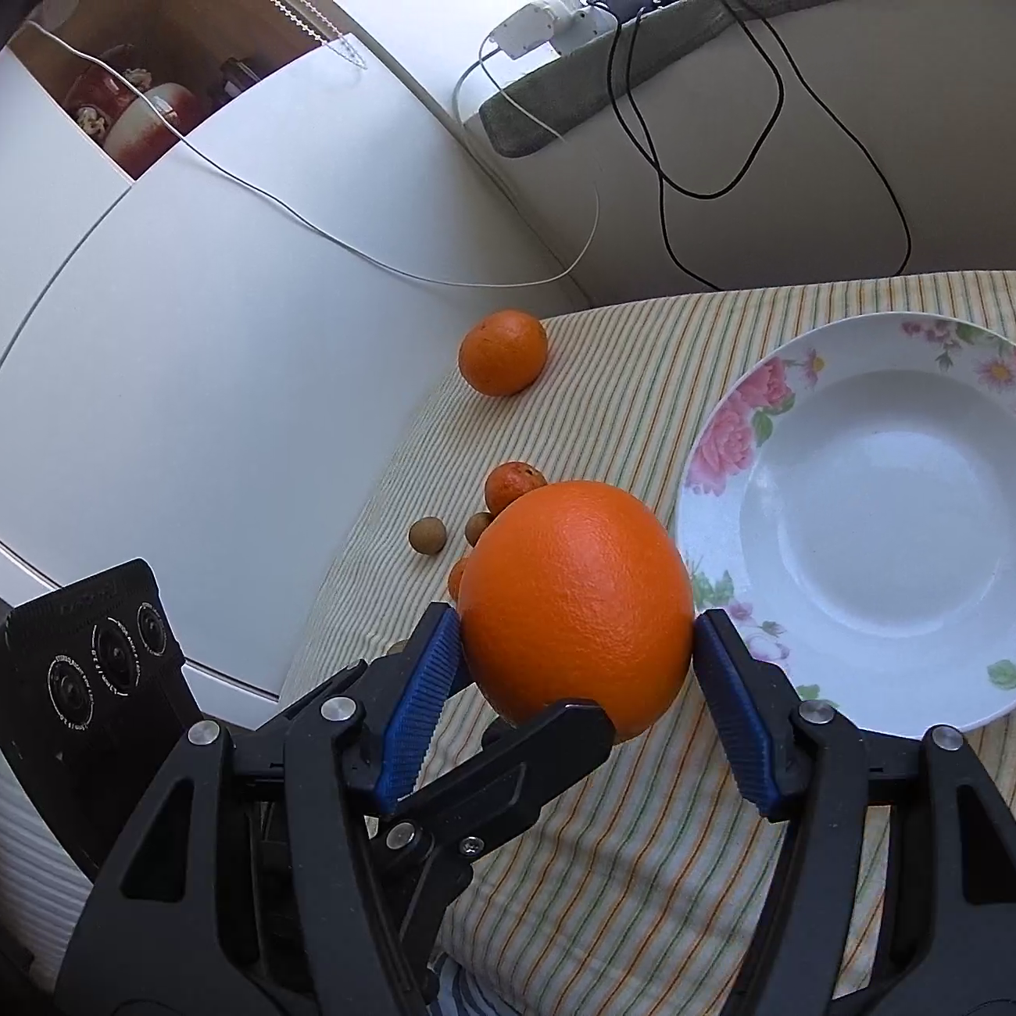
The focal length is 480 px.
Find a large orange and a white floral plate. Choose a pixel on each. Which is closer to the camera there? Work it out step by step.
Large orange: pixel (574, 587), depth ≈ 9.6 cm
White floral plate: pixel (896, 502), depth ≈ 15.8 cm
Depths: 9.6 < 15.8
Closer: large orange
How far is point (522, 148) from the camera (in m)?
0.418
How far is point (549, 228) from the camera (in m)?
0.525
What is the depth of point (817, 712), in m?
0.069
